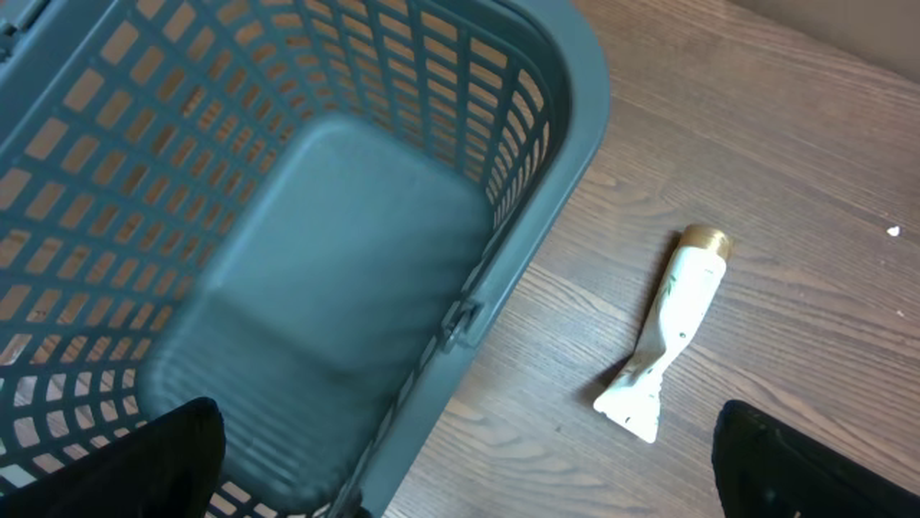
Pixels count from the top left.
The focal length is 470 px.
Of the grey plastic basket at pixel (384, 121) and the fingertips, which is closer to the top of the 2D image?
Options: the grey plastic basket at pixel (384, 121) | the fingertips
the grey plastic basket at pixel (384, 121)

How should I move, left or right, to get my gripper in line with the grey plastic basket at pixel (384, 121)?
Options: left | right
left

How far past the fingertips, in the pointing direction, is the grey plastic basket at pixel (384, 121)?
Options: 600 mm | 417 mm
417 mm

